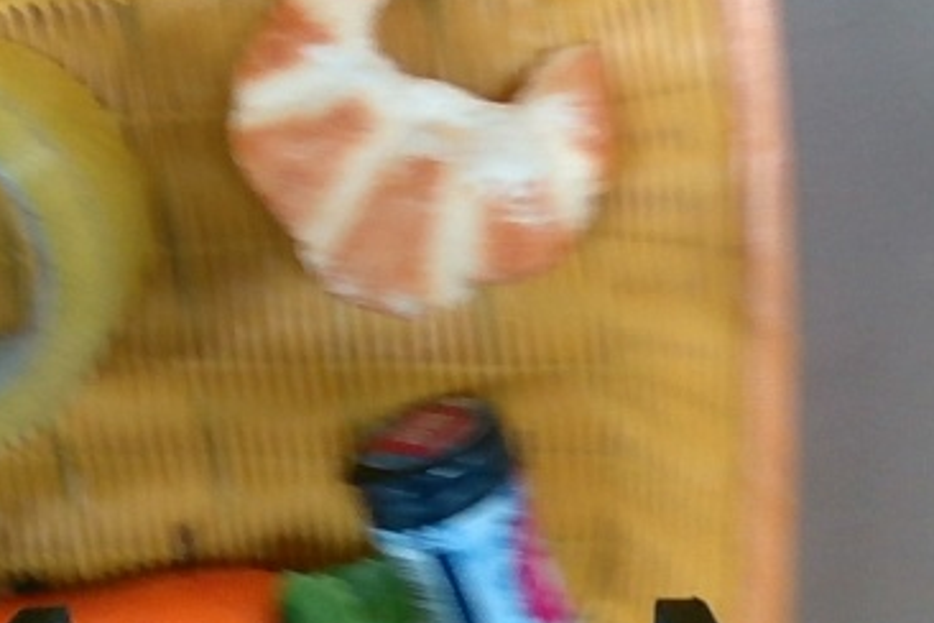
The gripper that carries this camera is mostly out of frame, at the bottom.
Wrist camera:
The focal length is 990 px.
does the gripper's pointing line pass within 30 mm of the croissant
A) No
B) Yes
A
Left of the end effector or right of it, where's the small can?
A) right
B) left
A
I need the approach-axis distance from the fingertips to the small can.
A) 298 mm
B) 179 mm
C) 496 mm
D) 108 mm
D
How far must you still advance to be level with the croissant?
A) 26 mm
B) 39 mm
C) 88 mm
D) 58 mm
C
